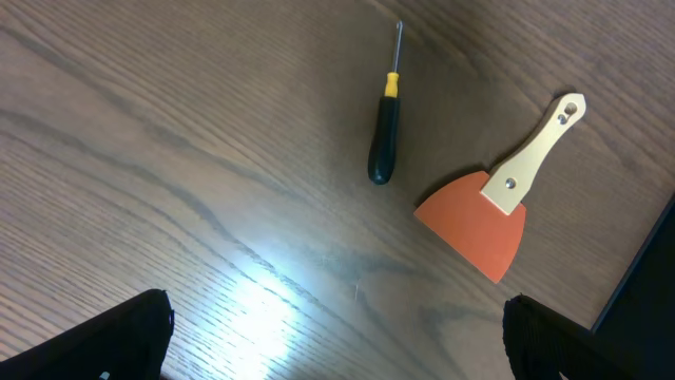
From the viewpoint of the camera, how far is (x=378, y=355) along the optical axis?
1.021ft

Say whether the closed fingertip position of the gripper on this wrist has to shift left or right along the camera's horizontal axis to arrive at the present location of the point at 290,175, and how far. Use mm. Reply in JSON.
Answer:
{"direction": "left", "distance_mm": 44}

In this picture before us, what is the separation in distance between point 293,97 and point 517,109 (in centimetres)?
20.8

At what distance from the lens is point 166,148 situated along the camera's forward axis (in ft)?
1.01

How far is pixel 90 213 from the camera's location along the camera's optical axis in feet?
1.00

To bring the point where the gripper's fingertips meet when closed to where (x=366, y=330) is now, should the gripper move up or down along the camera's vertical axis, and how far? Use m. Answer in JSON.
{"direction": "down", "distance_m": 0.094}

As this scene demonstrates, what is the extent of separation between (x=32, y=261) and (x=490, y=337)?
0.42 m

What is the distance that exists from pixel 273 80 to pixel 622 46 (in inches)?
13.05

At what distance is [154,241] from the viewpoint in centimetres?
30.5

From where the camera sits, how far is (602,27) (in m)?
0.32

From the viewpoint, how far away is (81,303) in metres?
0.30

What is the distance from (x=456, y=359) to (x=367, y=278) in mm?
112

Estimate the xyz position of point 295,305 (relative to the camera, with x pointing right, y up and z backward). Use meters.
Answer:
(-0.040, -0.104, -0.309)

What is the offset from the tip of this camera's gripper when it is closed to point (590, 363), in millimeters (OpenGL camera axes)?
(48, 1, 31)

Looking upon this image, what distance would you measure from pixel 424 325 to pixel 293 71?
261mm

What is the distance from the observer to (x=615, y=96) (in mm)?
322

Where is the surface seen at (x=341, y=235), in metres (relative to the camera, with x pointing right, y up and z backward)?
(0.001, -0.041, -0.311)

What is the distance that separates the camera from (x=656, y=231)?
317 mm

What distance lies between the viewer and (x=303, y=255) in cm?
31.0

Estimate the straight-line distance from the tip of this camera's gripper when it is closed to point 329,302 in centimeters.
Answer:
22.6

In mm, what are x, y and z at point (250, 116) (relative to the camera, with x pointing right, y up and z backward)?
(-81, 67, -310)

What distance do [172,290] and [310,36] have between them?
26.2cm
